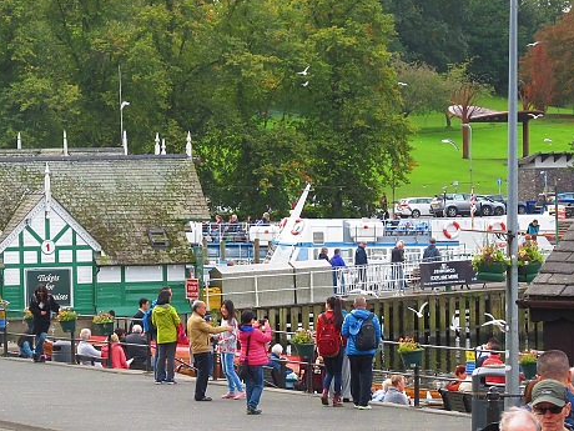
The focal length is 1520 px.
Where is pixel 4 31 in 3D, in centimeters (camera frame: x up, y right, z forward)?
(880, -1354, 7255)

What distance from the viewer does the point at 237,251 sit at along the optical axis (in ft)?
207

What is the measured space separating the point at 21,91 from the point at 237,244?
14281 millimetres

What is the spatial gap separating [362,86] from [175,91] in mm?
9241

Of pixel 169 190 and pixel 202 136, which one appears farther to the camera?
pixel 202 136

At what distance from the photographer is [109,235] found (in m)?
53.0

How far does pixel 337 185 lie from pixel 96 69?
13.1m

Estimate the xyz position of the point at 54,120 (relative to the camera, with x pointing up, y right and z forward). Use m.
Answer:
(4.50, -11.03, 71.83)

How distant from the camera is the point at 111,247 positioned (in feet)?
173

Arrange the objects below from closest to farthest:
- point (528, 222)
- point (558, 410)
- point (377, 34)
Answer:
point (558, 410) → point (528, 222) → point (377, 34)

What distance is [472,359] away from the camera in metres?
46.5

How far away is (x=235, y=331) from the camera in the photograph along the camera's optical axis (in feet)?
87.6

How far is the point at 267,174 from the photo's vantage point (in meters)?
71.2

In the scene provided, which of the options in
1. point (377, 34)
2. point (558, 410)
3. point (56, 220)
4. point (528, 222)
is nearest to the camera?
point (558, 410)

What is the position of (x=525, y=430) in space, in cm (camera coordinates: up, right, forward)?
(-108, 120, 769)

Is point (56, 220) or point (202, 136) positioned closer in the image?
point (56, 220)

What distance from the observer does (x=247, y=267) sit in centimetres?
5405

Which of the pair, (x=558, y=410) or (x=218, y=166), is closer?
(x=558, y=410)

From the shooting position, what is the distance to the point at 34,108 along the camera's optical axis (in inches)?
2804

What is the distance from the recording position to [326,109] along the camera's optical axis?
247ft

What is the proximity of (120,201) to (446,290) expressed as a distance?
1381cm

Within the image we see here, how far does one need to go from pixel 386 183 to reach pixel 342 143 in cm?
394

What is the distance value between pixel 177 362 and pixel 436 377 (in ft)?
25.9
